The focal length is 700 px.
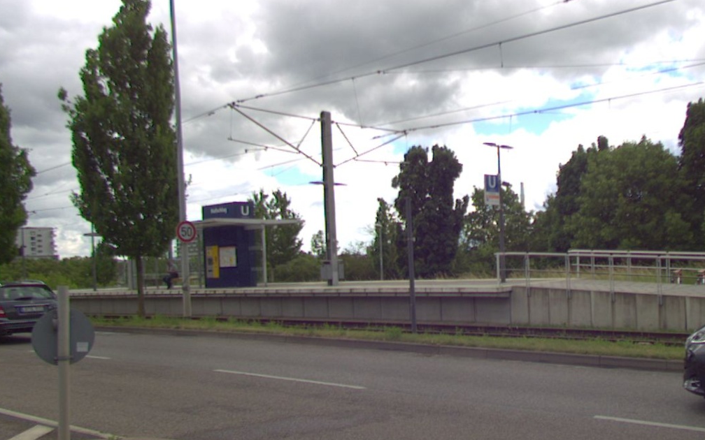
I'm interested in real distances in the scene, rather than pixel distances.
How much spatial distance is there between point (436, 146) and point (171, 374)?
145 ft

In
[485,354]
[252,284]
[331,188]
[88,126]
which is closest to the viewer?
[485,354]

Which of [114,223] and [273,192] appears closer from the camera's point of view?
[114,223]

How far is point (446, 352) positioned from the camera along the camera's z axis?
11852 mm

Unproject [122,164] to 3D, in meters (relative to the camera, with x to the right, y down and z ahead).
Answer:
(-6.40, -1.50, 20.62)

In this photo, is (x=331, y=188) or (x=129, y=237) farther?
(x=331, y=188)

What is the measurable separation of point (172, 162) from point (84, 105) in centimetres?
307

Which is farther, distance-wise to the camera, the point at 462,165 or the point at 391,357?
the point at 462,165

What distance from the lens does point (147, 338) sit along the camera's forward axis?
17223 mm

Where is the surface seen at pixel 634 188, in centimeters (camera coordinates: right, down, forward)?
(1601, -174, 3828)

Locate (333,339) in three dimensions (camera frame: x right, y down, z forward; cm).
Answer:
(-35, 230, 1376)

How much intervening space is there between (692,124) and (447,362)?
34690 mm

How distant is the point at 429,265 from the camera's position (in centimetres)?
5122

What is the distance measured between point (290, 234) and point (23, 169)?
21210 mm

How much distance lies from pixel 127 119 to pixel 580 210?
2793cm

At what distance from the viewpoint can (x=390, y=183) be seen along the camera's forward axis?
5357 cm

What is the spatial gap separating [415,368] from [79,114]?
16.0 metres

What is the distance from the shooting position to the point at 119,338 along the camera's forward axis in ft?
58.4

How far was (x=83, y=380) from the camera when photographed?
34.0 feet

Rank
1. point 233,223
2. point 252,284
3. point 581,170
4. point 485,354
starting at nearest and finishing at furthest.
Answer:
point 485,354
point 233,223
point 252,284
point 581,170

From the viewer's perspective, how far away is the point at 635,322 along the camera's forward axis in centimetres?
1631

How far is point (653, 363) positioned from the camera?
30.8ft

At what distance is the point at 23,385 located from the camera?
400 inches
